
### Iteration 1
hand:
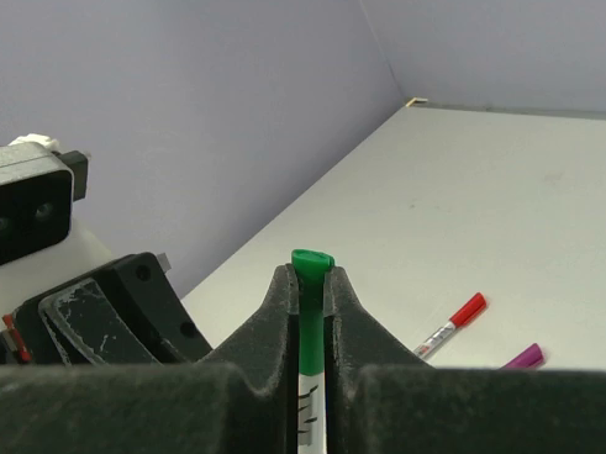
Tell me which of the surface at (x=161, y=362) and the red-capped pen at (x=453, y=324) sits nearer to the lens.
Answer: Going with the surface at (x=161, y=362).
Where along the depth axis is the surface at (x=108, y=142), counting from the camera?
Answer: I'd estimate 678 millimeters.

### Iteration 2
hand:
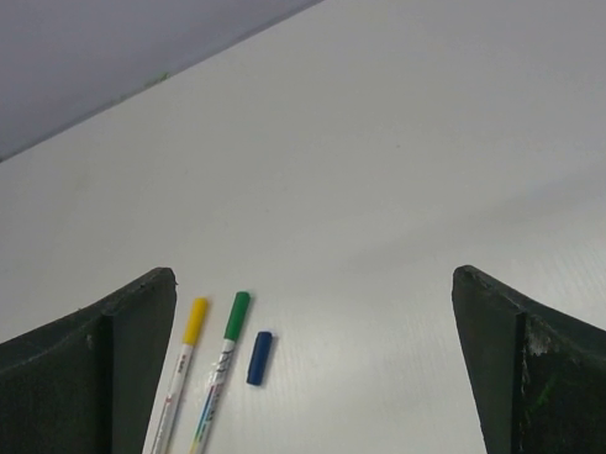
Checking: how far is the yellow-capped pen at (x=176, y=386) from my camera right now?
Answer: Maybe 403 millimeters.
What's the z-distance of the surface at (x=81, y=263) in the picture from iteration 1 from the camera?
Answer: The camera is 209 millimeters from the surface at (x=81, y=263) in the picture from iteration 1.
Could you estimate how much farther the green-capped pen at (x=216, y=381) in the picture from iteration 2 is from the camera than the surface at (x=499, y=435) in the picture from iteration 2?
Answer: It's 278 millimeters deeper.

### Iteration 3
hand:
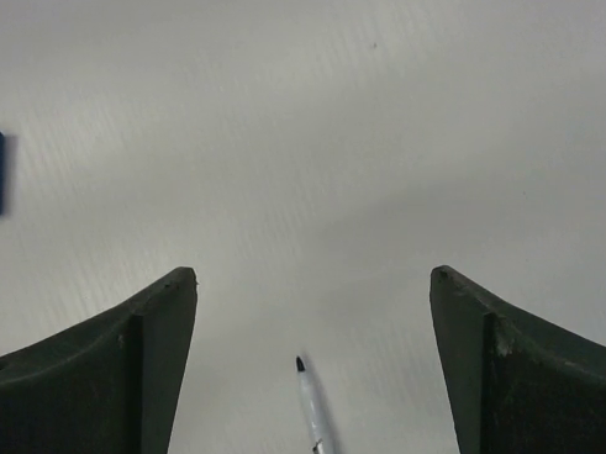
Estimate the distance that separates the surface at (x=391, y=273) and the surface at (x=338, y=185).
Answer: ~47 millimeters
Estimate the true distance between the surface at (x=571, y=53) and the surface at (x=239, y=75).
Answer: approx 152 millimeters

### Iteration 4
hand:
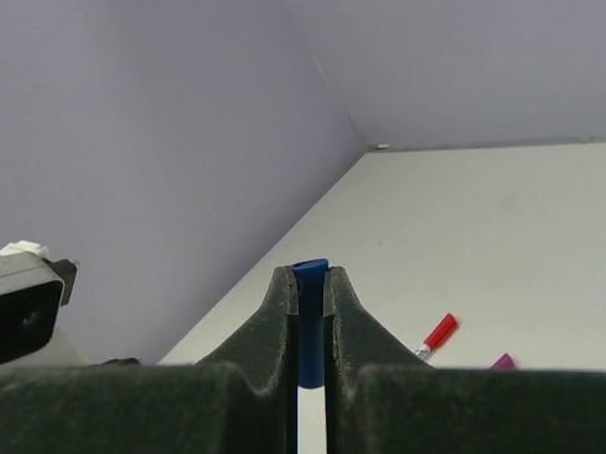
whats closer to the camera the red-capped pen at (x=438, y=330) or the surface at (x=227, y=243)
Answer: The red-capped pen at (x=438, y=330), I think.
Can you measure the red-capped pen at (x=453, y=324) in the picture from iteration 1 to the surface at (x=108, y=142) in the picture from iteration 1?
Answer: About 514 millimeters, straight-line.
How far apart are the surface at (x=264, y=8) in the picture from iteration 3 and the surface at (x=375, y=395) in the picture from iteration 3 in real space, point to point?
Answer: Approximately 189 millimeters.
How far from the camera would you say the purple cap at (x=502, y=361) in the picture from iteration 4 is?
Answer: Somewhere near 407 millimeters.
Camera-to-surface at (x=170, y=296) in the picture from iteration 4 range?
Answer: Depth: 787 millimeters.
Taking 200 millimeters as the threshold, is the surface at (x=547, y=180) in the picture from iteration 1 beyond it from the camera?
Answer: Yes.
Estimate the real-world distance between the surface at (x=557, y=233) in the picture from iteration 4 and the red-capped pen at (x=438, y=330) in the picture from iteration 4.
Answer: Somewhere around 167 millimeters.
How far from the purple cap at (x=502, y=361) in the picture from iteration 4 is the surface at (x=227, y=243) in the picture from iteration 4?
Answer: They're about 528 millimeters apart.
